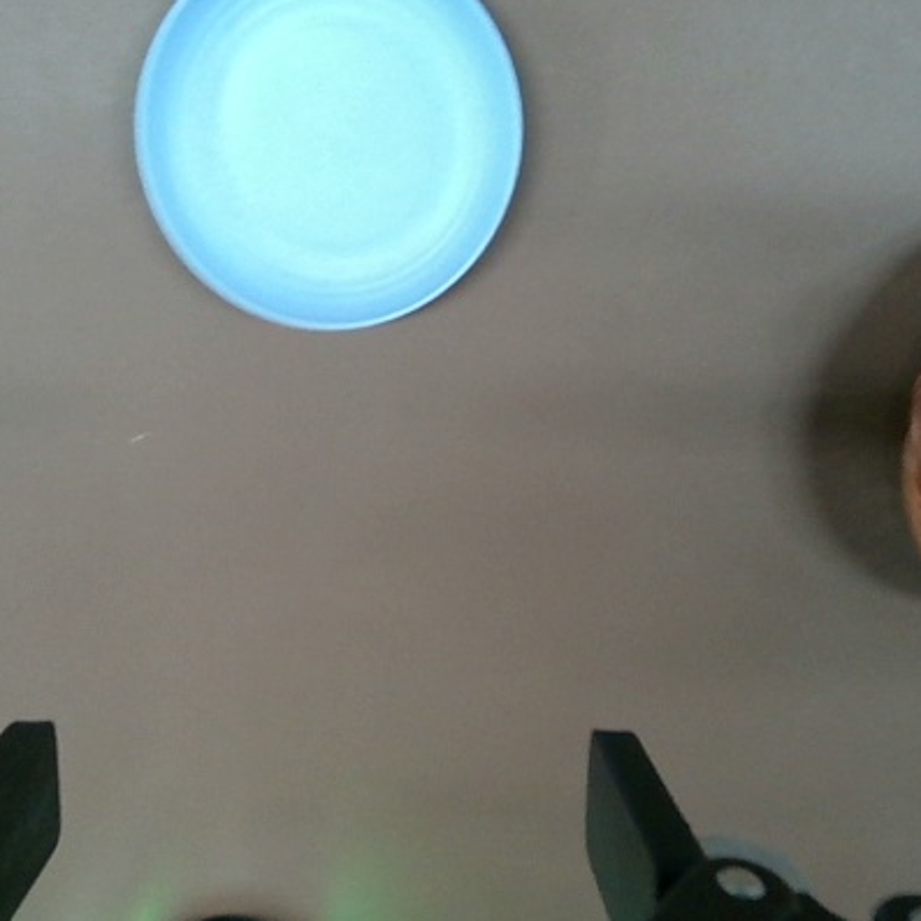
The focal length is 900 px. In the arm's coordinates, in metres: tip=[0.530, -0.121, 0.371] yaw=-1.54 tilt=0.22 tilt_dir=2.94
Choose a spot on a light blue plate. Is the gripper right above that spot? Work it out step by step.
Light blue plate: pixel (330, 107)
Going straight down, the gripper lands at: (394, 354)
Error right in the image ~ -0.031 m
Error up in the image ~ 0.136 m
Image right, in the arm's axes = (cos(yaw), sin(yaw)) = (cos(-1.54), sin(-1.54)) = (0.031, -1.000)
Image up, in the arm's axes = (-sin(yaw), cos(yaw)) = (1.000, 0.031)
Move = error right * image right + error up * image up = -0.031 * (0.031, -1.000) + 0.136 * (1.000, 0.031) = (0.135, 0.035) m
Target = tip + move = (0.530, -0.121) + (0.135, 0.035) = (0.665, -0.086) m
Distance to move = sqrt(0.135**2 + 0.035**2) = 0.139 m
Lined up (within 0.02 m)? 0.139 >= 0.02, so no
